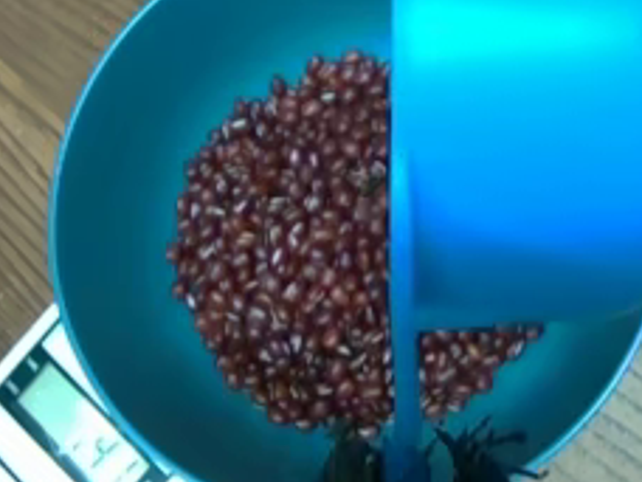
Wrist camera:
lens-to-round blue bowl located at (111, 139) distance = 278 mm
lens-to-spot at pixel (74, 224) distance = 265 mm
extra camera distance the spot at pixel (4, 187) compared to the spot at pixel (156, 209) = 73 mm
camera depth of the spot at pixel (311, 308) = 287 mm
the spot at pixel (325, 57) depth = 311 mm
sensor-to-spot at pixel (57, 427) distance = 337 mm
